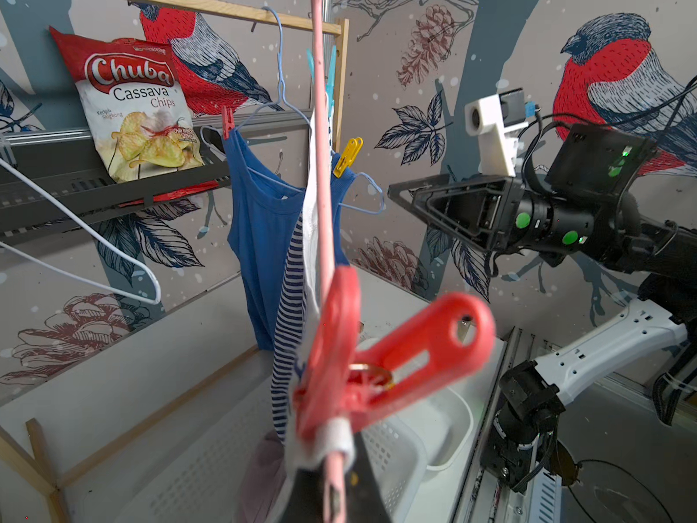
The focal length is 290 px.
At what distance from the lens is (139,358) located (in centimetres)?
61.2

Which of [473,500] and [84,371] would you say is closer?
[473,500]

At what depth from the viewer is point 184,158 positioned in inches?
20.04

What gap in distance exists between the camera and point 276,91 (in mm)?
803

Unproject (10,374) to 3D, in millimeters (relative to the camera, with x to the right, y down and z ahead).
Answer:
(-655, 204, 521)

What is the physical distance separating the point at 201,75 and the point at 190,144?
8.49 inches

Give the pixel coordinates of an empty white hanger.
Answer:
[93,234]

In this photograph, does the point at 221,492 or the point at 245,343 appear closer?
the point at 221,492

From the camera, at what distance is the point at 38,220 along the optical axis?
364mm

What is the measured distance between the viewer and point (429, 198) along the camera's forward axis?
273mm

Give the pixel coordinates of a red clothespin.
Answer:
(409, 353)

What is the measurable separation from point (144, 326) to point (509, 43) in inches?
40.80

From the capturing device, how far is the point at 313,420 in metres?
0.071

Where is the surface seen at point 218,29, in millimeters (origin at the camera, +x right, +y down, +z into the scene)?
(-290, -479, 618)

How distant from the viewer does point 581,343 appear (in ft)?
1.634

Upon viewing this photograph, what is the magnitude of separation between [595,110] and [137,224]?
988 millimetres

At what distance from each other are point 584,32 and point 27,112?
97.8 cm

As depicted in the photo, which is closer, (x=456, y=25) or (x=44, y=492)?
(x=44, y=492)

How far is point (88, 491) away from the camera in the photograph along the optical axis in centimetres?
42.0
